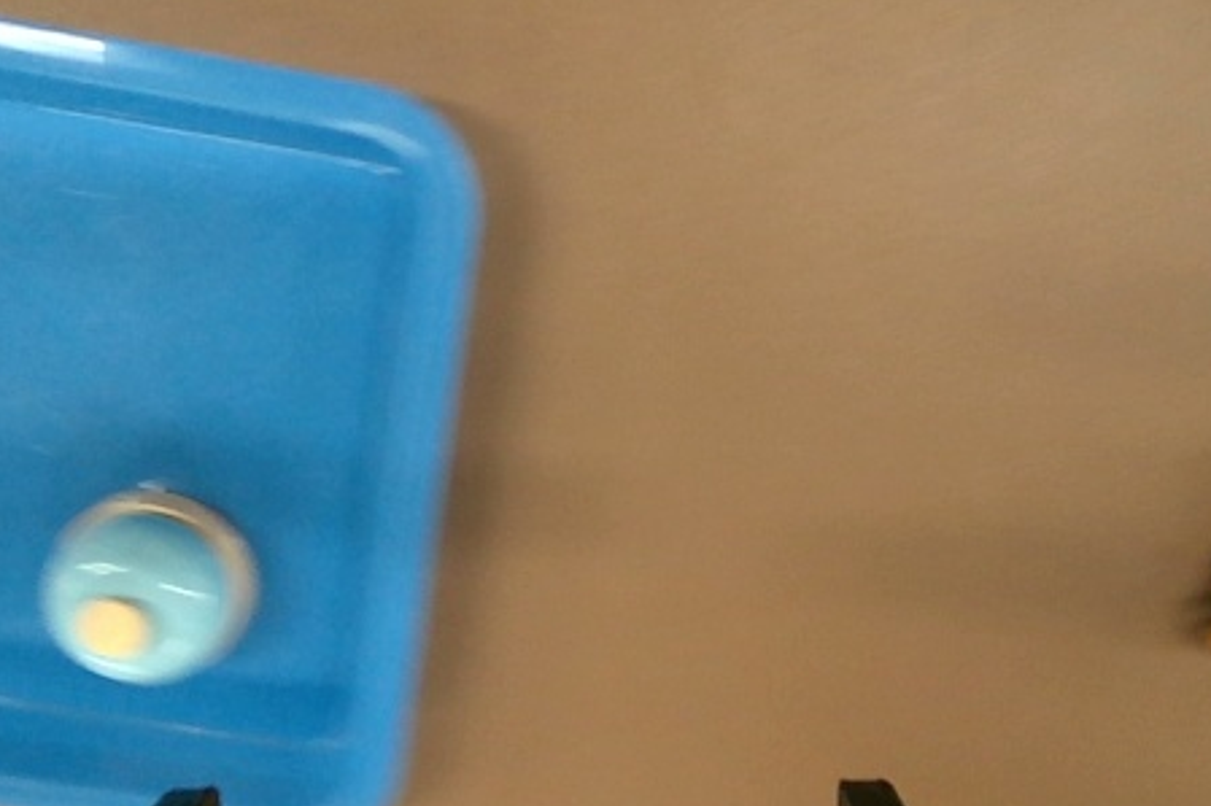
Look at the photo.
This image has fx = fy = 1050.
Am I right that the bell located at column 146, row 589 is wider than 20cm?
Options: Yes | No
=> No
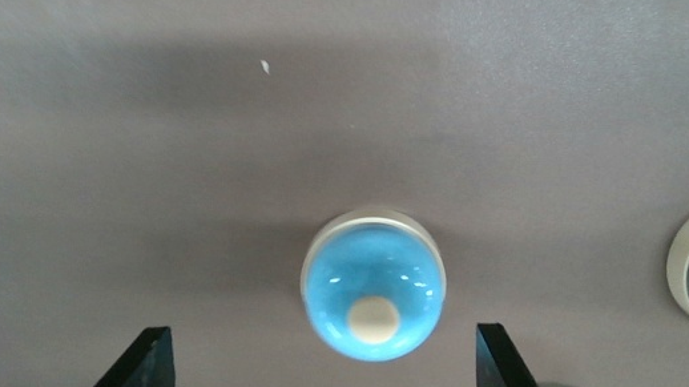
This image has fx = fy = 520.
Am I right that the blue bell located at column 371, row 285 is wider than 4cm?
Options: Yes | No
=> Yes
